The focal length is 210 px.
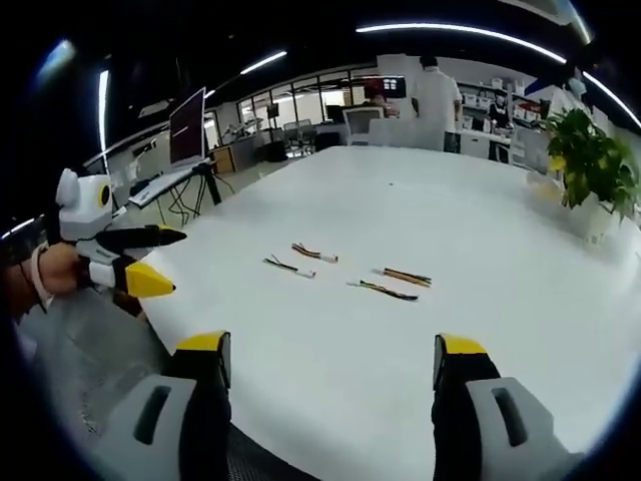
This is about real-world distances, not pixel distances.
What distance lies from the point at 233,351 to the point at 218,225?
0.365 metres

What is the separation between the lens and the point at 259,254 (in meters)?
0.359

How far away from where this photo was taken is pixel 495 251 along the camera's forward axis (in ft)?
0.899

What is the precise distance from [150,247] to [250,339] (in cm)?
19.2

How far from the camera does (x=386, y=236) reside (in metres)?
0.349

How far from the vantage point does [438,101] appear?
1.696 m

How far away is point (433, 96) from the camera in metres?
1.701

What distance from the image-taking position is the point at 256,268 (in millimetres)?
326

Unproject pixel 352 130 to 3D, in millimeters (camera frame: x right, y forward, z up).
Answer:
(268, 2084, 1251)

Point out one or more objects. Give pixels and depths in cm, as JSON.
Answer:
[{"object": "stand", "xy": [176, 177], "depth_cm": 47.8}]

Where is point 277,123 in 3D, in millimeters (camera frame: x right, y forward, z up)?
(-1465, 5413, 3565)

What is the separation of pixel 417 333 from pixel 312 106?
20.800ft

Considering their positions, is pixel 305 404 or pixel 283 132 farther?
pixel 283 132

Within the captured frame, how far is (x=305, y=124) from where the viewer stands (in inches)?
197.03

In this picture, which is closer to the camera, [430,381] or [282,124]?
[430,381]

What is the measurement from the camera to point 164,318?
0.811ft

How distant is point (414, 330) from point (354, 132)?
2308mm
